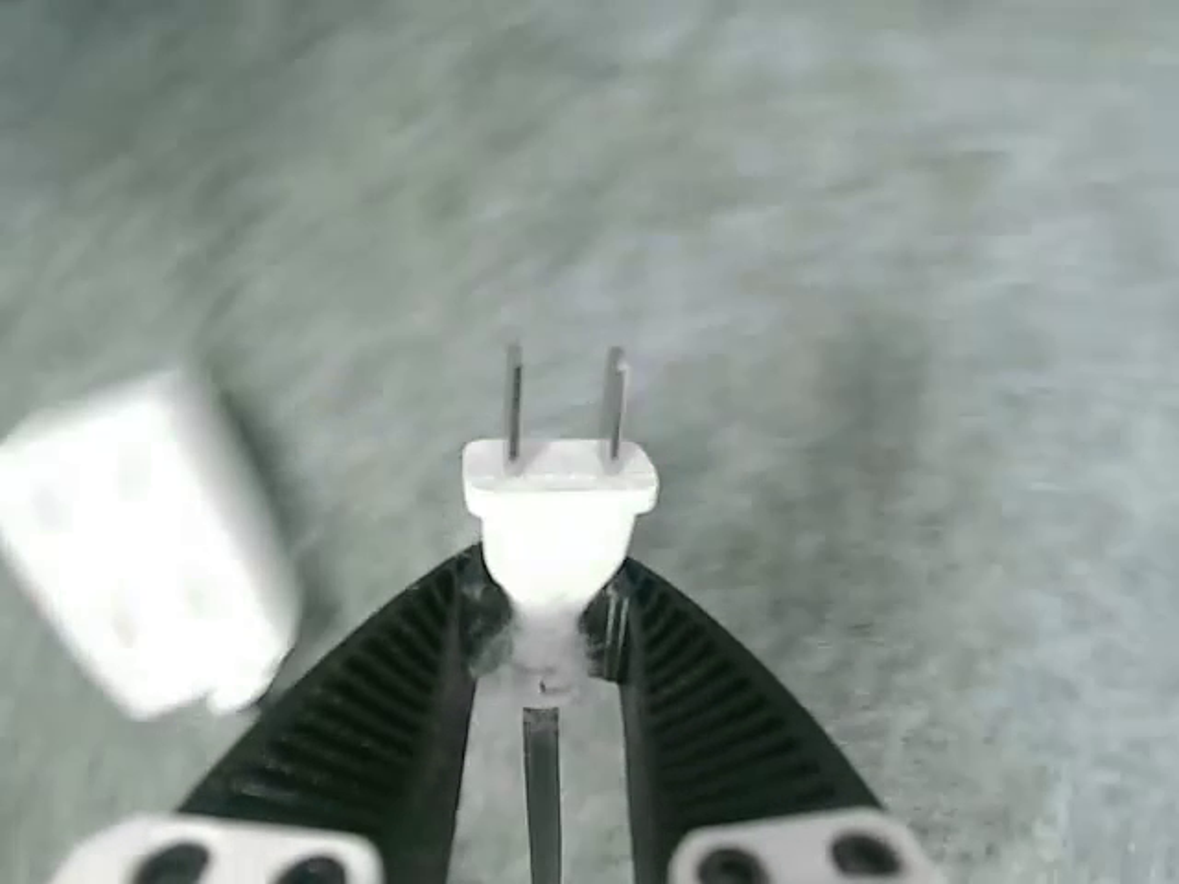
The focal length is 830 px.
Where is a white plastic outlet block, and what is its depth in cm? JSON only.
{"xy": [139, 544], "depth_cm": 15.2}
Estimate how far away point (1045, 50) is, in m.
0.16
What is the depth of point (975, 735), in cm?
20.7
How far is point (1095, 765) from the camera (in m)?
0.22
